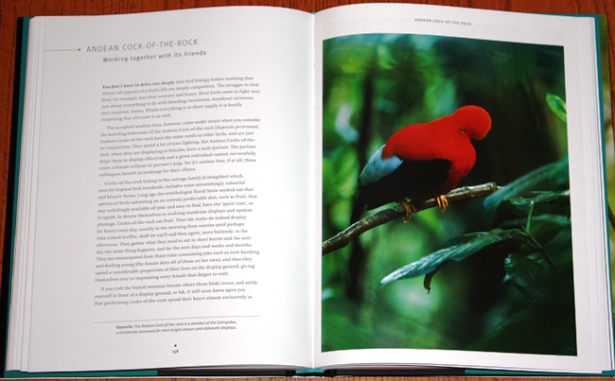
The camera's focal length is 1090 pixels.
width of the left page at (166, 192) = 8 inches
